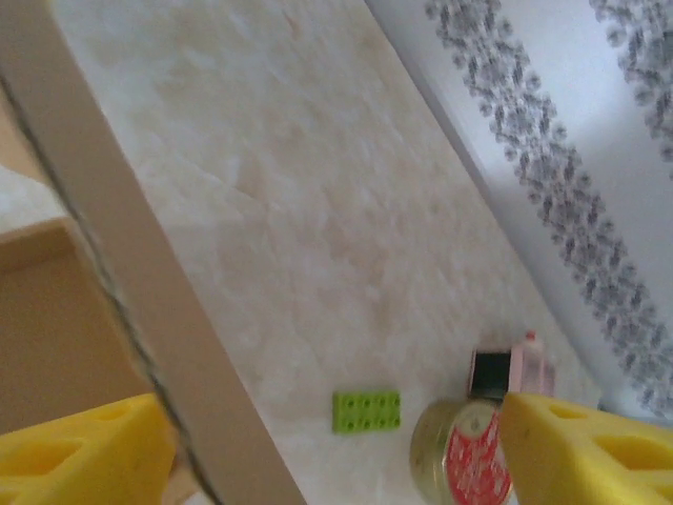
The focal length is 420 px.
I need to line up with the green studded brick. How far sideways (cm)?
Right by 1.8 cm.

